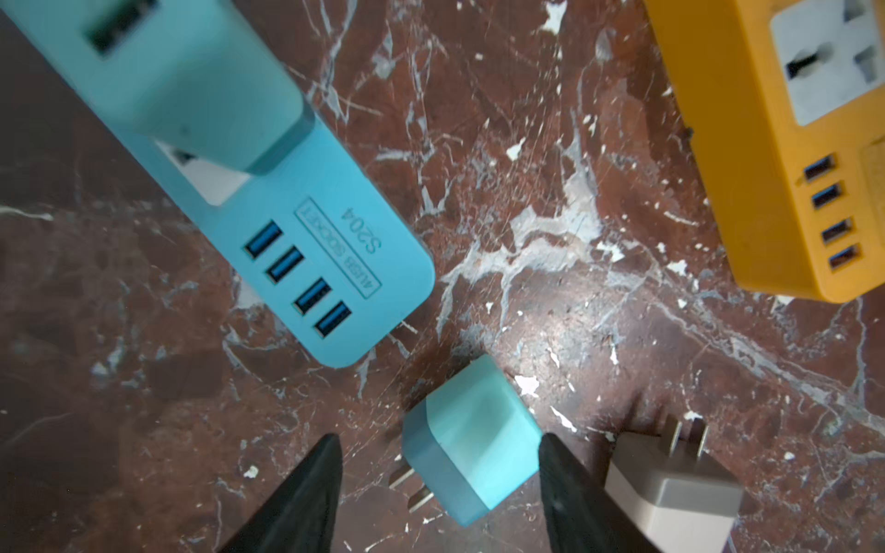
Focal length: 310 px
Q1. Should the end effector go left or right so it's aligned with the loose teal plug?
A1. Right.

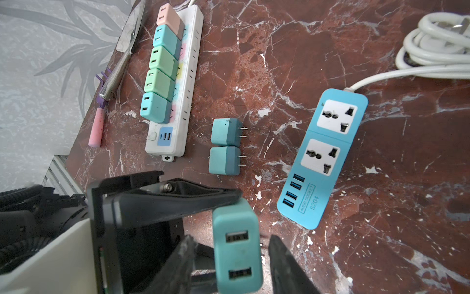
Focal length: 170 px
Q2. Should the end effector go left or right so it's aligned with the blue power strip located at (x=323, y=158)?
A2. Right.

